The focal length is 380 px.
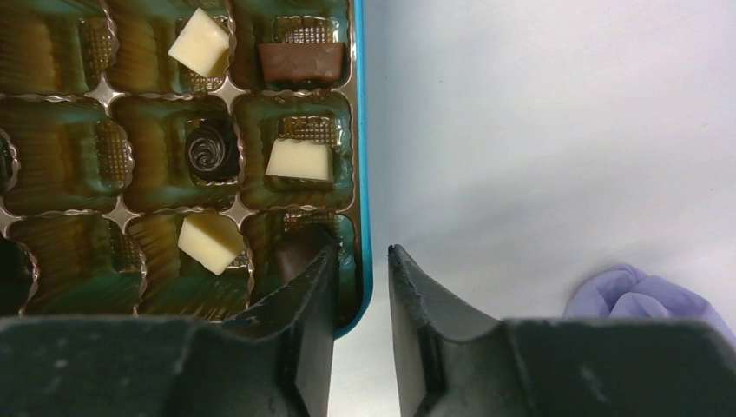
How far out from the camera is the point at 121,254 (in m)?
0.185

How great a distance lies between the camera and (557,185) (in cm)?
18.9

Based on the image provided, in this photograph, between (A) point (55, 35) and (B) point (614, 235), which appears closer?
(A) point (55, 35)

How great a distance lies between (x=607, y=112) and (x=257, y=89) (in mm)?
165

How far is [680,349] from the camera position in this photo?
0.033m

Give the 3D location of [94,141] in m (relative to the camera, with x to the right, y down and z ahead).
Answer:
(-0.126, -0.032, 0.173)

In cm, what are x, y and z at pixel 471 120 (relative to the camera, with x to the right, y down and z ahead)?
(5.1, -4.3, 18.2)

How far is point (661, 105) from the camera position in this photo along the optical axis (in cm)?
18.3

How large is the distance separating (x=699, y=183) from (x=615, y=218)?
1.78 inches

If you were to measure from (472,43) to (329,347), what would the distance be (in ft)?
0.484

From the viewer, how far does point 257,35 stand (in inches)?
5.95

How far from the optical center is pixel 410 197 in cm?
18.8

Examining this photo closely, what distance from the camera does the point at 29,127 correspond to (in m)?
0.144

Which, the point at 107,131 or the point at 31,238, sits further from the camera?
the point at 107,131

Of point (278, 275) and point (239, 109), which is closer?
point (239, 109)

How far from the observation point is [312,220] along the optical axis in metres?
0.177

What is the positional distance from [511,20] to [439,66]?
0.039 m

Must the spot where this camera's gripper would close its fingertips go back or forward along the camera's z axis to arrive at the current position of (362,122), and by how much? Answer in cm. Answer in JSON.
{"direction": "back", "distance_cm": 2.6}

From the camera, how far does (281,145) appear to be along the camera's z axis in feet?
0.509

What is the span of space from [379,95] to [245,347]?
154 mm

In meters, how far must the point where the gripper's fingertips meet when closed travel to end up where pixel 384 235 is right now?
0.044

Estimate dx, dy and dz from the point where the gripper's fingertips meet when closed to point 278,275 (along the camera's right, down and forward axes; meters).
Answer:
(-0.036, 0.011, 0.011)

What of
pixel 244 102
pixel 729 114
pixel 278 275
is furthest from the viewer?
pixel 729 114

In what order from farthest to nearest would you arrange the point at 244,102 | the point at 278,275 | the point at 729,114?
the point at 729,114 > the point at 278,275 > the point at 244,102

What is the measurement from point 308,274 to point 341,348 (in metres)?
0.109

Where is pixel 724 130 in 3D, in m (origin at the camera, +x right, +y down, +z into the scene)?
(0.179, -0.039, 0.186)

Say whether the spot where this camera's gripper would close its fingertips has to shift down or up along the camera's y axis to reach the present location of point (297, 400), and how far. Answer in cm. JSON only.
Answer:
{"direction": "down", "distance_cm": 1.8}
